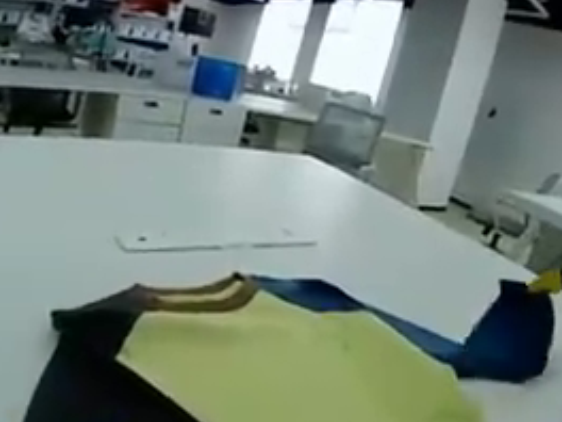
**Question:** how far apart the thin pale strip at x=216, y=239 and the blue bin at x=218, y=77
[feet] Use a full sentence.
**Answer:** The straight-line distance between the thin pale strip at x=216, y=239 and the blue bin at x=218, y=77 is 7.9 feet.

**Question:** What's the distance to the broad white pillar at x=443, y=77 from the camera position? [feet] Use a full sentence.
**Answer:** The estimated depth of the broad white pillar at x=443, y=77 from the camera is 13.8 feet.

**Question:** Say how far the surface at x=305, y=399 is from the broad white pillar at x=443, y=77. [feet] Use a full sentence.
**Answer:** A string stretched from the surface at x=305, y=399 to the broad white pillar at x=443, y=77 would measure 14.7 feet.

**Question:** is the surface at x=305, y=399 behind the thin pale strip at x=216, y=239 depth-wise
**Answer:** no

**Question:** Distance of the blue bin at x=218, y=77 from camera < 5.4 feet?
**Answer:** no

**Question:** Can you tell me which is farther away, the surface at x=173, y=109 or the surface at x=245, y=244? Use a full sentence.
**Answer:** Between the surface at x=173, y=109 and the surface at x=245, y=244, the object deeper in the scene is the surface at x=173, y=109.

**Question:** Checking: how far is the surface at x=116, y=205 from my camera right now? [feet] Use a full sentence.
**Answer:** The surface at x=116, y=205 has a depth from the camera of 2.1 feet.

